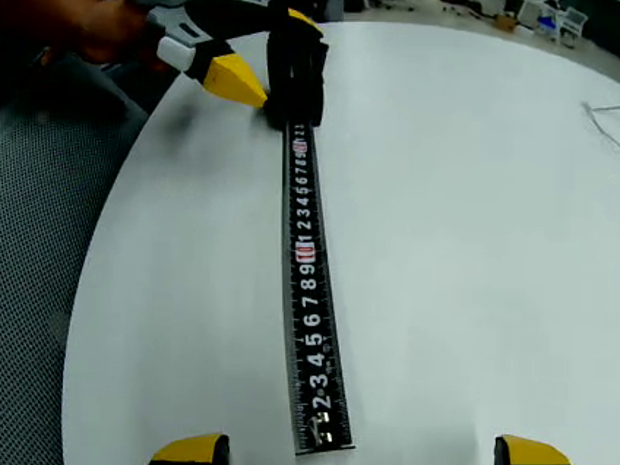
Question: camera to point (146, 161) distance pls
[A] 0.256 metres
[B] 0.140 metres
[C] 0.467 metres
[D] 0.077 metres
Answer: [A] 0.256 metres

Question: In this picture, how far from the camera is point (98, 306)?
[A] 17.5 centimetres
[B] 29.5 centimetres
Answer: [A] 17.5 centimetres

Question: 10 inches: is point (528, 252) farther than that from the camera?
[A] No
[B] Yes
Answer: [A] No

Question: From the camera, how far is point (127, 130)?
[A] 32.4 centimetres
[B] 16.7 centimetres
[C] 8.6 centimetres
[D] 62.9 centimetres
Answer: [A] 32.4 centimetres

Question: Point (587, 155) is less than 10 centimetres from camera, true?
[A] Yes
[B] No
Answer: [B] No

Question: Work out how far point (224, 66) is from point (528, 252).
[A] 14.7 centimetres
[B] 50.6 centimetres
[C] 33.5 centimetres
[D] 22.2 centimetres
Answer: [D] 22.2 centimetres

